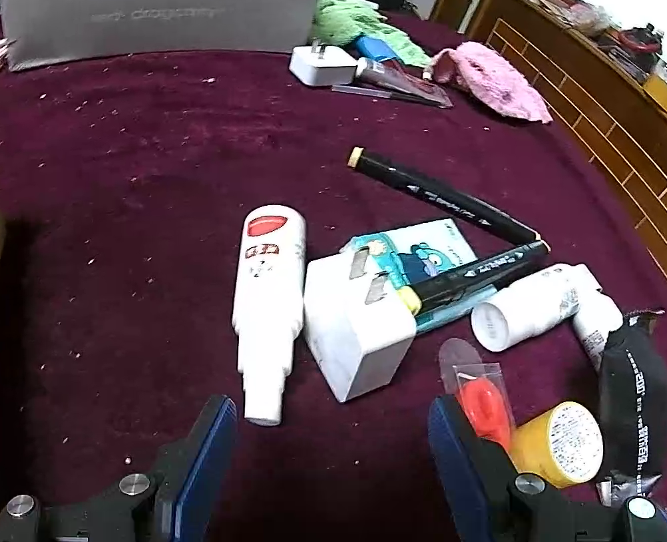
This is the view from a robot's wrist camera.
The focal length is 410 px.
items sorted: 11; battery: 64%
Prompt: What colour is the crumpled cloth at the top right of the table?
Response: Pink

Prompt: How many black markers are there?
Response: Two

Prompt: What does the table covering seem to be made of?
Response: It seems to be made of a soft, velvety fabric.

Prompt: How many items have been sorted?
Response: 11 items have been sorted.

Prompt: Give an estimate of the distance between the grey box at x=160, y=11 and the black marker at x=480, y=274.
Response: 318 mm

